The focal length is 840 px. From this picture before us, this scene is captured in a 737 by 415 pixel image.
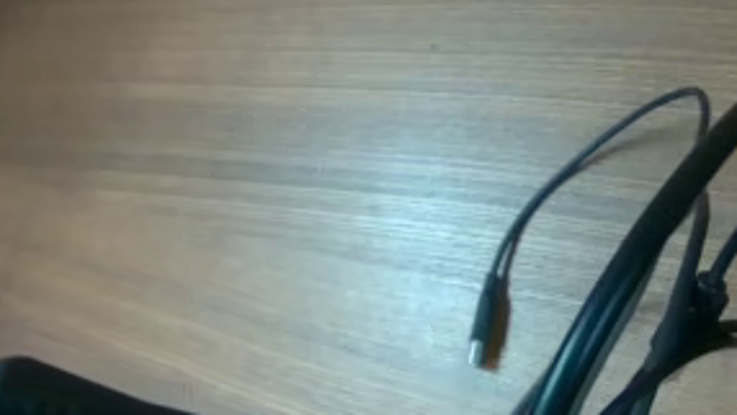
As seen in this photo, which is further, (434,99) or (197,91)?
(197,91)

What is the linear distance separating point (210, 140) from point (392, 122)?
5.91 inches

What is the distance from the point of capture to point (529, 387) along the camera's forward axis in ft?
1.365

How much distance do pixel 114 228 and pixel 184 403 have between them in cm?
15.2

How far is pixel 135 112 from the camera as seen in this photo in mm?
658

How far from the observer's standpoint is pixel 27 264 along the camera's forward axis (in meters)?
0.674

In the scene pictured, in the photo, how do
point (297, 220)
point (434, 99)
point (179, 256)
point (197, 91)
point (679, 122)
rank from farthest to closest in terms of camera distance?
point (197, 91)
point (179, 256)
point (297, 220)
point (434, 99)
point (679, 122)

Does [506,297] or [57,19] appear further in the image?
[57,19]

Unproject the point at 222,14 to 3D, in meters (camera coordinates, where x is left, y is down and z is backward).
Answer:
(0.104, -0.142, -0.638)

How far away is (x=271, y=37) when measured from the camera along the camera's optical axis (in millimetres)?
600

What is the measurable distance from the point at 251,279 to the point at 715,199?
0.289 m

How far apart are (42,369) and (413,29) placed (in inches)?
12.96

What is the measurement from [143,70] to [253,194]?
17.1cm

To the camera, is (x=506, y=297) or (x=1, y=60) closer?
(x=506, y=297)

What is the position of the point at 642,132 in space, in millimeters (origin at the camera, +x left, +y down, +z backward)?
(-144, -39, -422)

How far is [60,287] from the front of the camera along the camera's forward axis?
25.35 inches

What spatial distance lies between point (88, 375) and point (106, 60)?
250mm

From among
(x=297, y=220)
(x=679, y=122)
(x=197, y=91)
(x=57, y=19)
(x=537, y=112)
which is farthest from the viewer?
(x=57, y=19)

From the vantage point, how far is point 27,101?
0.742 m

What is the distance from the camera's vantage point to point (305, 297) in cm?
51.4

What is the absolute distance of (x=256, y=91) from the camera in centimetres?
59.2

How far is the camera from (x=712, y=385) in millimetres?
365

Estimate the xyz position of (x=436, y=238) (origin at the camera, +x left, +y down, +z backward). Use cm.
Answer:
(-4.0, 1.7, -47.4)
